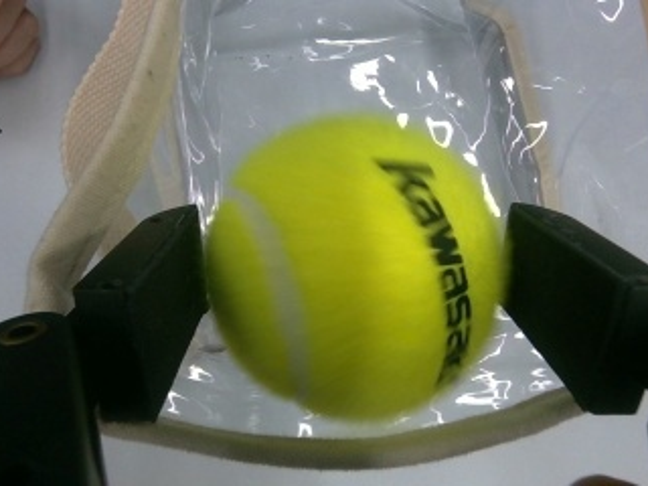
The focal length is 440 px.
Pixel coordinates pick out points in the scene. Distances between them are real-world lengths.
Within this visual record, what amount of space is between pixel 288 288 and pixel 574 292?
53 mm

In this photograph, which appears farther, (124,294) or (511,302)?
(511,302)

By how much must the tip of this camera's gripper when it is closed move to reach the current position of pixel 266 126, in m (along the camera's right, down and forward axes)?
(-0.048, -0.086, 0.188)

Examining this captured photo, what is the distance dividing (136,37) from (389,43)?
0.742 feet

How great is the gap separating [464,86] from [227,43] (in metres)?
0.167

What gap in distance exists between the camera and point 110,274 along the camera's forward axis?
0.230 feet

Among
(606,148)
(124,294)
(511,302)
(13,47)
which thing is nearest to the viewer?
(124,294)

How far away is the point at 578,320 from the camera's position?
0.080 metres

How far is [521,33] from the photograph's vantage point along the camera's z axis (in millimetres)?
306

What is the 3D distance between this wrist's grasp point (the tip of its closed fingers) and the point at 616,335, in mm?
58

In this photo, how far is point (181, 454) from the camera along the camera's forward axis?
26.9 centimetres

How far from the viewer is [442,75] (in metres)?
0.307

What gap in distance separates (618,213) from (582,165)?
4.1cm

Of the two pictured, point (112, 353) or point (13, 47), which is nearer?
point (112, 353)

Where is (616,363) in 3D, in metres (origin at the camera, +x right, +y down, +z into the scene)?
(0.049, 0.020, 0.074)

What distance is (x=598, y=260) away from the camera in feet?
0.249

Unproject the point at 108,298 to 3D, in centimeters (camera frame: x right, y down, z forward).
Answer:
(-3.2, 0.8, 6.5)

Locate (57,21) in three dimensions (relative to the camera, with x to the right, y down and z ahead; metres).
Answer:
(-0.182, -0.152, 0.298)

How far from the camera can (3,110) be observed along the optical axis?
289mm

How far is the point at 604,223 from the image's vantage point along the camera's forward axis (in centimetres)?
29.8

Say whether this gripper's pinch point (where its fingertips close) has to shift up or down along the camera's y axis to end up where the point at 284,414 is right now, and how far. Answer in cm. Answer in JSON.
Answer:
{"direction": "down", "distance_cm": 10.0}

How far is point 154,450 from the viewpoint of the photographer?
26.8cm

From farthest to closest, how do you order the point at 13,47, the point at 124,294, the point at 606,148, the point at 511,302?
the point at 606,148
the point at 13,47
the point at 511,302
the point at 124,294

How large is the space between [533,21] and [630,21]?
0.076m

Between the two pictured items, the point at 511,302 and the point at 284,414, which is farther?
the point at 284,414

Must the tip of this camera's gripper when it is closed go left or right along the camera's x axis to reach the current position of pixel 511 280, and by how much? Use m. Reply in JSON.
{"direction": "right", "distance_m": 0.034}
